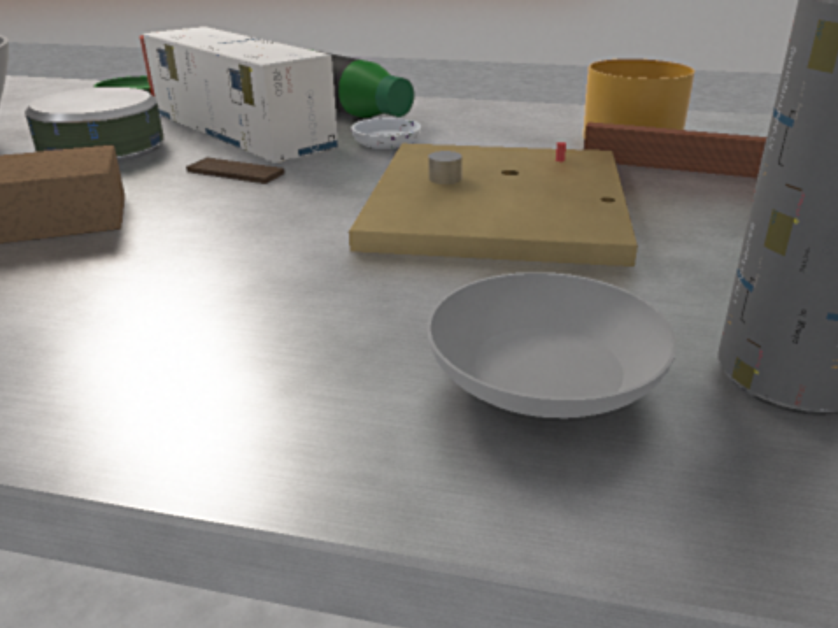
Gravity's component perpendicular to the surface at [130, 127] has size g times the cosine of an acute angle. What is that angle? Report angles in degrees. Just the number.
90
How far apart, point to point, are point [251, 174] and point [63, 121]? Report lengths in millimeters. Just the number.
130
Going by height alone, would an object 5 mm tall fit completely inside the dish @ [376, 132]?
yes
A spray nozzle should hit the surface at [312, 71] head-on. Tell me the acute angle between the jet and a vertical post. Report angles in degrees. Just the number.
90
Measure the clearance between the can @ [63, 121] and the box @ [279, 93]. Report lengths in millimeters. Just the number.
28
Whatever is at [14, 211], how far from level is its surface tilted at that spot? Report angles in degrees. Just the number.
90
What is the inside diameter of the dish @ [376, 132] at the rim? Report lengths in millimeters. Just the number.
47
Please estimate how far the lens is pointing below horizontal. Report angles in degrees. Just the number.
30
